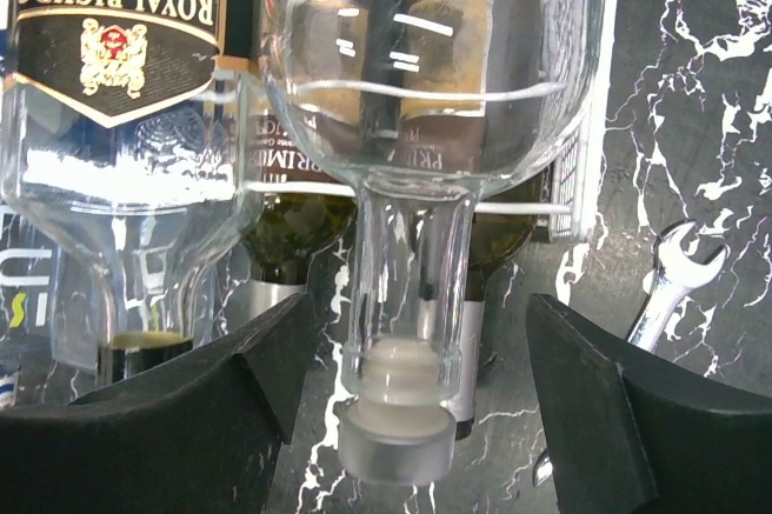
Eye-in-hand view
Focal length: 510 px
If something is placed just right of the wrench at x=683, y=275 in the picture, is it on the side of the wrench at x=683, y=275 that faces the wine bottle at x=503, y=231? no
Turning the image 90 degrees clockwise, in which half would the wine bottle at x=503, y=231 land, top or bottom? bottom
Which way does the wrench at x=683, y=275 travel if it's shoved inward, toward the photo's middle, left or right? left
